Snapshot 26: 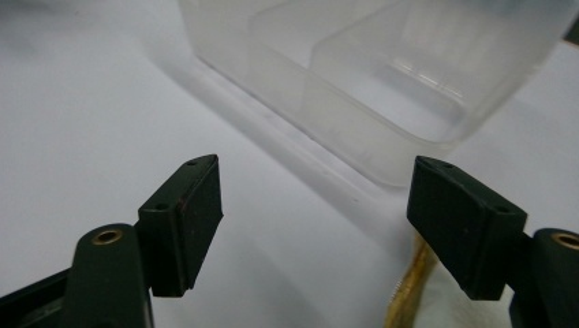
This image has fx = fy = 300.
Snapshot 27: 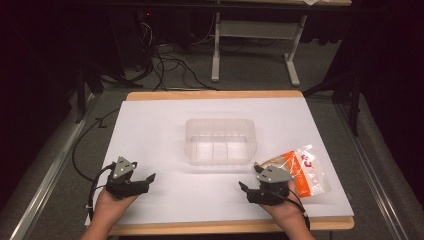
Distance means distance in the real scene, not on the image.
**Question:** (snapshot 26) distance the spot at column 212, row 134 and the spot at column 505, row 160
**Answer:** 209 mm

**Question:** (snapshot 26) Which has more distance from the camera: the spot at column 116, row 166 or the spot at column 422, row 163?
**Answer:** the spot at column 116, row 166

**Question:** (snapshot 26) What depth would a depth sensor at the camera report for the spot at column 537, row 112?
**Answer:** 249 mm

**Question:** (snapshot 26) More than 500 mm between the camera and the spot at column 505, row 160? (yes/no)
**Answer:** no

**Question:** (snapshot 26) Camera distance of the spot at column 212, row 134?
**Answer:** 201 mm

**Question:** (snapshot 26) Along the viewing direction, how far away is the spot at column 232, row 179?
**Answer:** 180 mm

